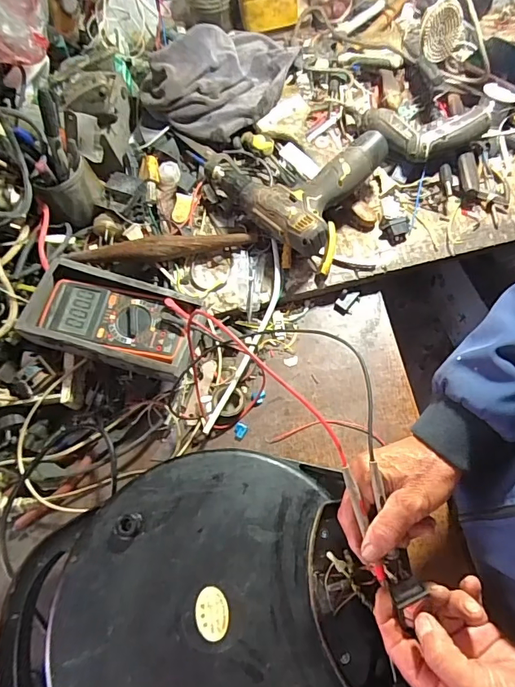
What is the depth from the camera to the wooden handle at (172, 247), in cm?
62.5
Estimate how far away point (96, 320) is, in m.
0.54
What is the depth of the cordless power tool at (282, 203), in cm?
62.6
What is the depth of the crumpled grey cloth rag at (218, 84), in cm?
66.4
